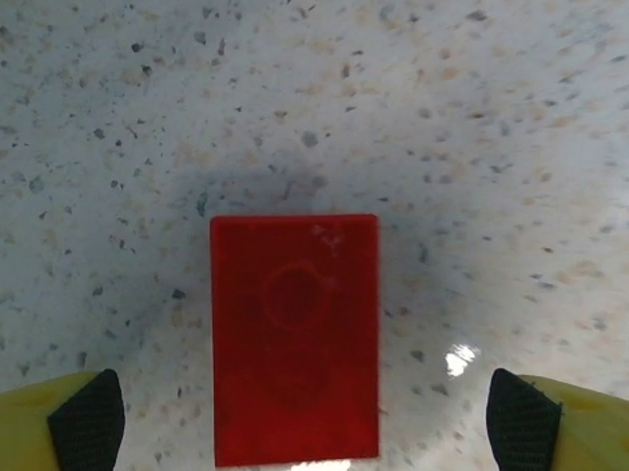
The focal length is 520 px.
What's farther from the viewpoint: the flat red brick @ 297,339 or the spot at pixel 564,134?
The spot at pixel 564,134
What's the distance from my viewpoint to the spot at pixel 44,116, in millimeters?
112 mm
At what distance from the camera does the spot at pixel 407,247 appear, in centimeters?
12.5 cm
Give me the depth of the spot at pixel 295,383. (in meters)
0.100 m
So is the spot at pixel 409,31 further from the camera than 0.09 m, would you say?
Yes
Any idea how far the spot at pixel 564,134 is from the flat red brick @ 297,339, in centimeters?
8.4 cm
